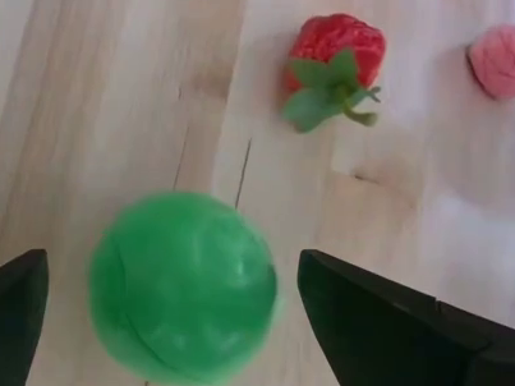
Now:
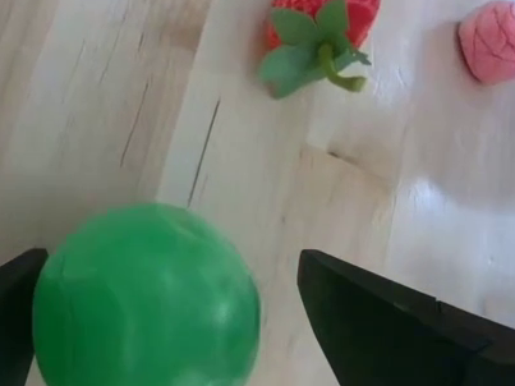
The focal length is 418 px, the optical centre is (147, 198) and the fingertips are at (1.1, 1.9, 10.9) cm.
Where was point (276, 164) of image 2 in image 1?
[306, 189]
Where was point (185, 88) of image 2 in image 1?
[221, 130]
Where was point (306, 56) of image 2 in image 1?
[323, 96]
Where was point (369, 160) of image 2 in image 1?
[393, 178]
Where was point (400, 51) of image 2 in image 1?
[414, 78]
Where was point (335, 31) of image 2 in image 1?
[347, 74]
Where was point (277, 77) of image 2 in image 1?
[300, 115]
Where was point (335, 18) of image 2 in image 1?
[345, 64]
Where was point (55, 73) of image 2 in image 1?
[112, 124]
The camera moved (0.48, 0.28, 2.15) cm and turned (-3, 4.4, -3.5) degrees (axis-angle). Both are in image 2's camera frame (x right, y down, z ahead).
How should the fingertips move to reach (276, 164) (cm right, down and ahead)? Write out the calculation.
In image 1: (306, 189)
Lens distortion: small
With the camera's turn undone = (306, 189) rotated by (3, -4.4, 3.5) degrees = (271, 176)
Parallax in y = 176 − 164 = 12 px
Pixels from centre = 176 − 198 = -22 px
Depth = (focal length × move down − pixels from centre × move ahead) ÷ parallax = (418 × 0.28 − (-22) × 2.15) ÷ 12 = (117.04 − (-47.3)) ÷ 12 = 164.34 ÷ 12 = 13.7 cm
Right of the camera = (x − centre x) × depth ÷ focal length = (276 − 147) × 13.7 ÷ 418 = 4.2 cm
Down from the camera = (y − centre y) × depth ÷ focal length = (164 − 198) × 13.7 ÷ 418 = -1.1 cm
From the fingertips = (right, down, depth) − fingertips = (4.2, -1.1, 13.7) − (1.1, 1.9, 10.9) = (3.1, -3.0, 2.8) cm
Would the fingertips close on that exact spot? no
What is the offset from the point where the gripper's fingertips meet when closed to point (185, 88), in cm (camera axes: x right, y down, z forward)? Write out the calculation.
In image 1: (221, 130)
Lens distortion: small
With the camera's turn undone = (221, 130) rotated by (3, -4.4, 3.5) degrees = (193, 112)
Parallax in y = 112 − 88 = 24 px
Pixels from centre = 112 − 198 = -86 px
Depth = (focal length × move down − pixels from centre × move ahead) ÷ parallax = (418 × 0.28 − (-86) × 2.15) ÷ 24 = (117.04 − (-184.9)) ÷ 24 = 301.94 ÷ 24 = 12.6 cm
Right of the camera = (x − centre x) × depth ÷ focal length = (185 − 147) × 12.6 ÷ 418 = 1.1 cm
Down from the camera = (y − centre y) × depth ÷ focal length = (88 − 198) × 12.6 ÷ 418 = -3.3 cm
From the fingertips = (right, down, depth) − fingertips = (1.1, -3.3, 12.6) − (1.1, 1.9, 10.9) = (0.0, -5.2, 1.7) cm
Would the fingertips close on that exact spot? no
